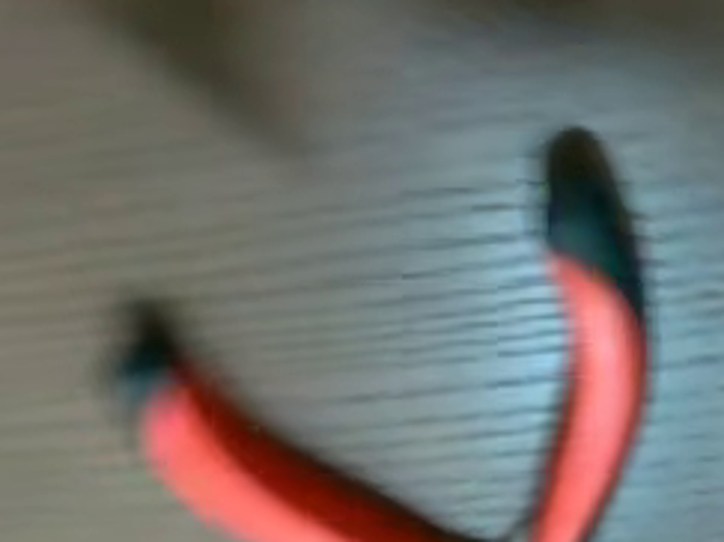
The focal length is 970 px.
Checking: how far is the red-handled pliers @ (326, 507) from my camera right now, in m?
0.163 m
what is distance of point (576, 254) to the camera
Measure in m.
0.128 m
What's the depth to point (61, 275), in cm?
16.0 cm
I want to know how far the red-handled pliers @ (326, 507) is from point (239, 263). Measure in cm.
4.4 cm
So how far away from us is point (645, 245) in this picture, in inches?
5.4 in
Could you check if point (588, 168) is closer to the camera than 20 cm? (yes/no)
Yes
